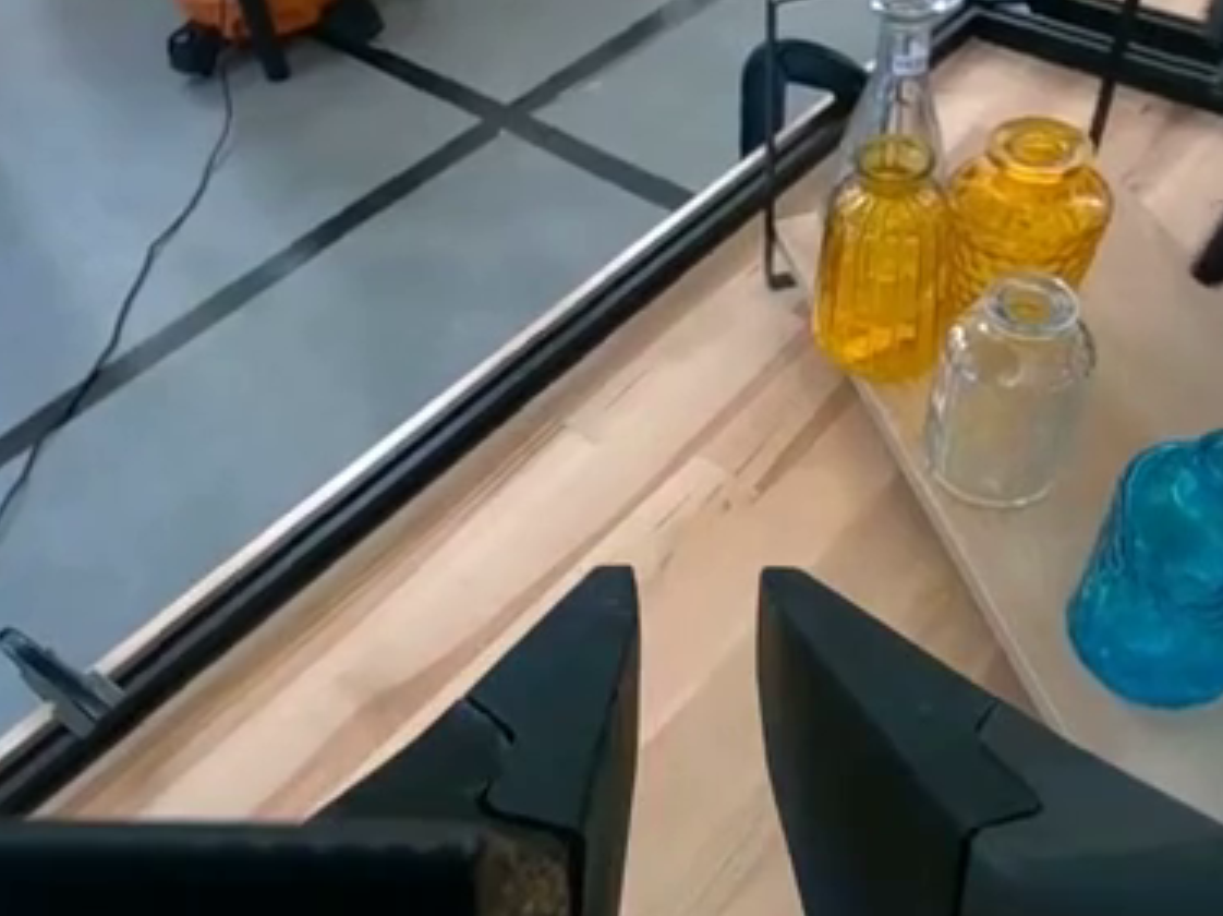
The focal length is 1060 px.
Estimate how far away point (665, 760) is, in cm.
44.7
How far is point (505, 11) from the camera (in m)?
2.651
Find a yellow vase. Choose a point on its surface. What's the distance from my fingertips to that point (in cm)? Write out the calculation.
Where the fingertips would meet: at (709, 616), depth ≈ 11.0 cm
Yellow vase: at (1031, 194), depth ≈ 46.6 cm
Ahead = object depth - fingertip depth = 46.6 - 11.0 = 35.6 cm
Right of the fingertips ≈ 17.5 cm
Down from the fingertips ≈ -12.3 cm
Distance = sqrt(ahead^2 + right^2 + down^2) = sqrt(35.6^2 + 17.5^2 + (-12.3)^2) = 41.5 cm
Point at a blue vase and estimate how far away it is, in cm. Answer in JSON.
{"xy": [1205, 551], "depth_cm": 33.6}
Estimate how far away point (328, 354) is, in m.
1.876
